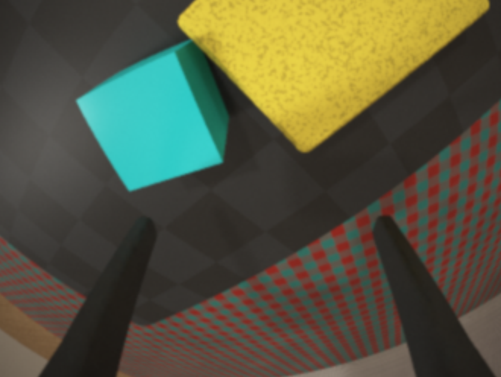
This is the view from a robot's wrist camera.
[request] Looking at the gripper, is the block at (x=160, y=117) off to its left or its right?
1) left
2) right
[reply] 1
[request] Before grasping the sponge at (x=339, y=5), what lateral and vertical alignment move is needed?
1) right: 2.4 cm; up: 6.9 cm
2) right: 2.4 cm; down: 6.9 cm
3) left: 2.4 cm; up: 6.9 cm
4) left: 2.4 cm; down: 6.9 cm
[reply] 1
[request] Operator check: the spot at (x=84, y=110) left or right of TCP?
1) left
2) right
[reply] 1
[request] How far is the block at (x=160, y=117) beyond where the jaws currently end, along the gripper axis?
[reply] 1.3 cm
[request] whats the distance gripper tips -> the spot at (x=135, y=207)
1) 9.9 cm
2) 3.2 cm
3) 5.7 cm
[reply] 1
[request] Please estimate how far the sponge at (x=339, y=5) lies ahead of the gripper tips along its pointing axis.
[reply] 2.5 cm
